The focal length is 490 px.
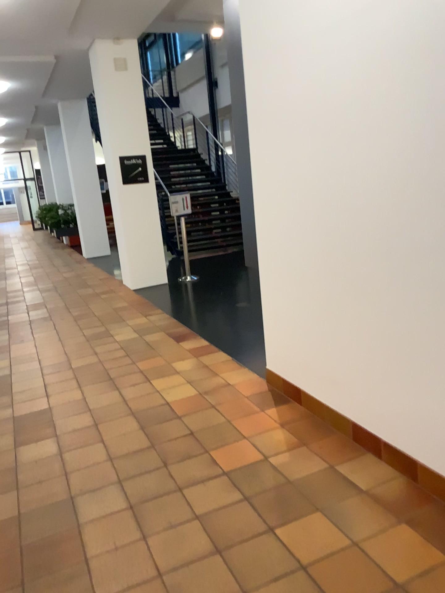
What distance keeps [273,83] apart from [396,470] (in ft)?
7.30

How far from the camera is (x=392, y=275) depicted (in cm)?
225

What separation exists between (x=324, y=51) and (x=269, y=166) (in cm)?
83

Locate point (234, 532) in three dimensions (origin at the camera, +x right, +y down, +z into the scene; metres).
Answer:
(0.06, 1.06, 2.13)

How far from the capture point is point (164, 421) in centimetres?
322

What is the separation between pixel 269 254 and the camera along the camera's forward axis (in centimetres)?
329

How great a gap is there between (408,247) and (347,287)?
0.50m

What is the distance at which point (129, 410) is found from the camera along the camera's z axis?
3.45 m

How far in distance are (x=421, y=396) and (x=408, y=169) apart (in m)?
1.01

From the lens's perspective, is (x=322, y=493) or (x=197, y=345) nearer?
(x=322, y=493)

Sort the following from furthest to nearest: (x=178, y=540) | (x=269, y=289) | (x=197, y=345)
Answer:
(x=197, y=345) > (x=269, y=289) > (x=178, y=540)

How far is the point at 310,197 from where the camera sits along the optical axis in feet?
8.93

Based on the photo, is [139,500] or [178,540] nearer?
[178,540]

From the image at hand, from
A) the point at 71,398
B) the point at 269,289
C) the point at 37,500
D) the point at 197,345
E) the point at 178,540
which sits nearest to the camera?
the point at 178,540

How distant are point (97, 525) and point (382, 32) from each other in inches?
99.0

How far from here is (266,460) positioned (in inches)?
104

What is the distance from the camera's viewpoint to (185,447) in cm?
288

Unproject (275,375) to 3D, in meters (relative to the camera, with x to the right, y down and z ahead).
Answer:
(0.39, 0.61, 3.51)

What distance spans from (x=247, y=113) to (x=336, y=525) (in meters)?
2.44

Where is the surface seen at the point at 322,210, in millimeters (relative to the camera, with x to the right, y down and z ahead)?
(546, -430, 2646)

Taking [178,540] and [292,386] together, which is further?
[292,386]

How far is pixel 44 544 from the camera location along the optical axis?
219 cm

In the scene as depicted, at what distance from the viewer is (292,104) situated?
2.73 meters
